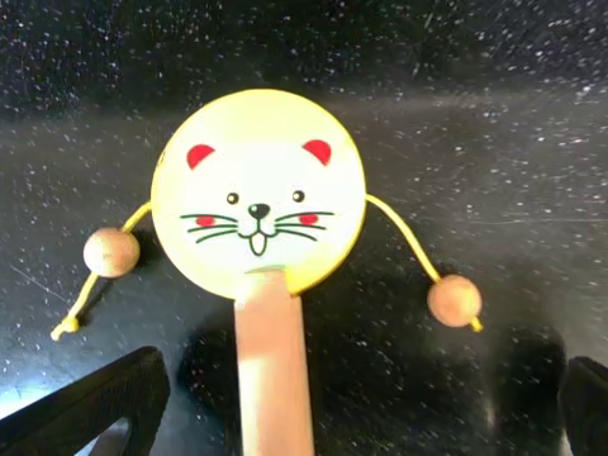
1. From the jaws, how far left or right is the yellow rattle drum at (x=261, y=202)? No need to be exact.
2 centimeters left, approximately.
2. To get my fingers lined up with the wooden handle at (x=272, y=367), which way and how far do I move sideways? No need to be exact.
2 centimeters left or so.
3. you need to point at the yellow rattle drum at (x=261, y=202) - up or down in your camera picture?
Up, in the image.
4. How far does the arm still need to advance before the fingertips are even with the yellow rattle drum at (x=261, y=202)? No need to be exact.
1 centimeter ahead.
